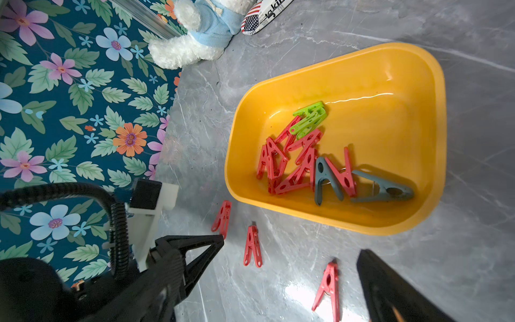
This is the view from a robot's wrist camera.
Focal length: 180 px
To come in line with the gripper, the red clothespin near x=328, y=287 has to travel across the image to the left.
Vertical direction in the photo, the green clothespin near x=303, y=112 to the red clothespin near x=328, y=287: down.
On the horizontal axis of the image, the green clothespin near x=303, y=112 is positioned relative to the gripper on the right.
